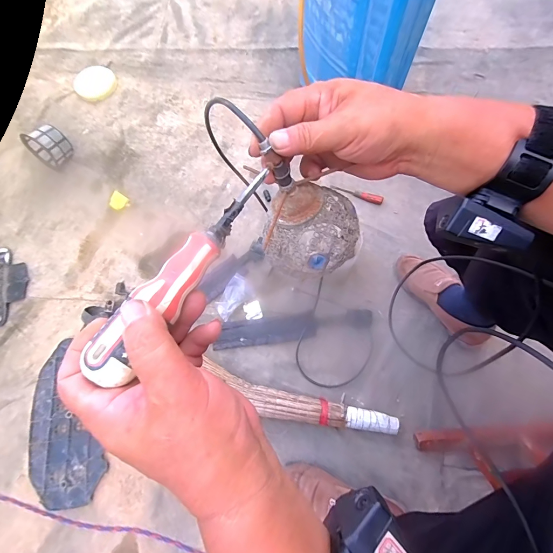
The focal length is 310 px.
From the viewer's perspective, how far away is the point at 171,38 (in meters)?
1.082

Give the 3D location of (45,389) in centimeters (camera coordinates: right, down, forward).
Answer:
(-52.4, 25.6, 70.8)

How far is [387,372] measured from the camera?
70.3cm

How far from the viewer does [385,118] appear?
23.1cm

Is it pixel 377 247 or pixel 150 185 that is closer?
pixel 377 247

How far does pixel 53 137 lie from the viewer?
871 millimetres

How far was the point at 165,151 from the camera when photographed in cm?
93.2

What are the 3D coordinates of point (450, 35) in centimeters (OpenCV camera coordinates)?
(56.0, -77.5, 100.2)

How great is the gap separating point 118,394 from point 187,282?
7.7 cm

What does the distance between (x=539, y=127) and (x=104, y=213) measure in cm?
92.2

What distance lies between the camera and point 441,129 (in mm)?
240

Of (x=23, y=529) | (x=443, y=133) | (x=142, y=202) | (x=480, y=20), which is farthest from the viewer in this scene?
(x=480, y=20)

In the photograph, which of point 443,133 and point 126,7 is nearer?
point 443,133

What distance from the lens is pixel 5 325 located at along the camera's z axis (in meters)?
0.769

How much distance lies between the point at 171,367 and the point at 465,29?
135.9 cm

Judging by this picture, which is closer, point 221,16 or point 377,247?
point 377,247

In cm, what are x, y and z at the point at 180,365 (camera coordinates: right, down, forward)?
(-5.1, 4.7, 16.7)

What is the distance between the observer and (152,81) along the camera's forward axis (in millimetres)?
1023

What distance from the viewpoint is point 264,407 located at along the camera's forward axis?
2.151ft

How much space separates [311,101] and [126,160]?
2.786 feet

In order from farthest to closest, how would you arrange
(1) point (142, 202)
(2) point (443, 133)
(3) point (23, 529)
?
(1) point (142, 202) → (3) point (23, 529) → (2) point (443, 133)

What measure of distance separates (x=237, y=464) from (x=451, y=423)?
65.6cm

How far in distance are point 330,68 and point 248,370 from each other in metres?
0.774
